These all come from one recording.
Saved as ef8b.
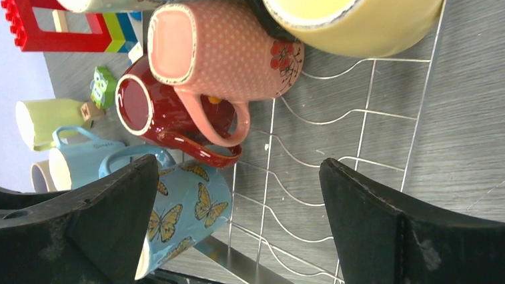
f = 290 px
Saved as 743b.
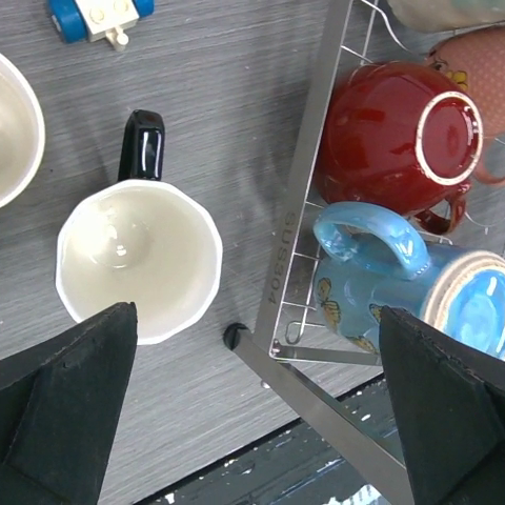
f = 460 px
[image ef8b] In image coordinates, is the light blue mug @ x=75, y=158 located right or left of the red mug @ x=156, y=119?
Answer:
Left.
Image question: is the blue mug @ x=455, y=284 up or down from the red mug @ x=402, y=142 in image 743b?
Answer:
Down.
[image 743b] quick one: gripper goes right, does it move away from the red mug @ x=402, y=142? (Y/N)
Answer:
N.
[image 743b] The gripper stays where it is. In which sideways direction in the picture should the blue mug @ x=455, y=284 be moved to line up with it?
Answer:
Left.
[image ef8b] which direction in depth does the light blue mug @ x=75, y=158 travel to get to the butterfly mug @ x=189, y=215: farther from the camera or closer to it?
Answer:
Closer.
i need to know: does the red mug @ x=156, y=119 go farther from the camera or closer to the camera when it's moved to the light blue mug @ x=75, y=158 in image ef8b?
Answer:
Farther.
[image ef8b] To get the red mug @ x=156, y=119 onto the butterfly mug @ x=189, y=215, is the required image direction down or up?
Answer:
Down.
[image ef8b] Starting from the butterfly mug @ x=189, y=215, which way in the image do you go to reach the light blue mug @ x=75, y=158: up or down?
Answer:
Up.
